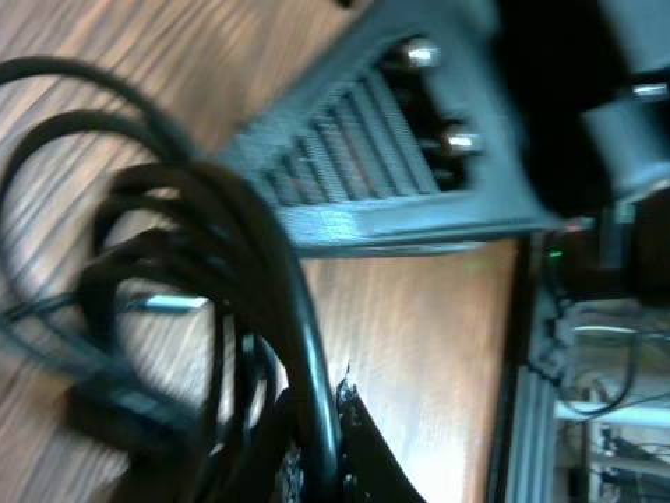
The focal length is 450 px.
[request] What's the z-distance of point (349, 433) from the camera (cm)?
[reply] The camera is 7.2 cm from point (349, 433).
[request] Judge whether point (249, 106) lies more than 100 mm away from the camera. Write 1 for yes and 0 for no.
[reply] 1
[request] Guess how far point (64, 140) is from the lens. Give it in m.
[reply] Roughly 0.196 m.
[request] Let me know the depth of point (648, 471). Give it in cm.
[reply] I'd say 151.2 cm.
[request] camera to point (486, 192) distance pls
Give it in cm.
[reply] Maybe 9.7 cm.
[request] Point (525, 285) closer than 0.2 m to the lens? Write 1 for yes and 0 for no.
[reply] 0
